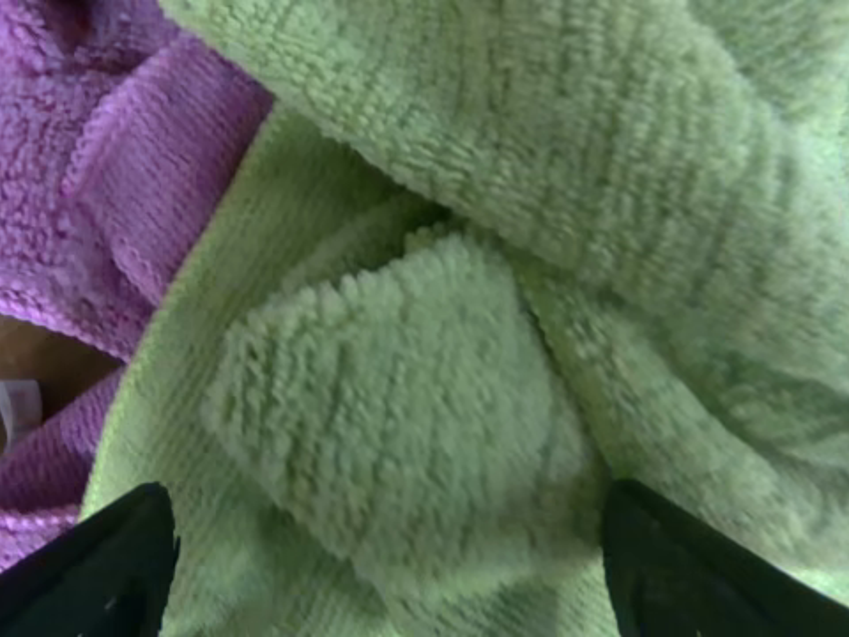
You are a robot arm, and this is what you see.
Query: Measure the gap from the fingertips to the cloth near 658,317. No need to be exact. Spell it out.
Result: five centimetres
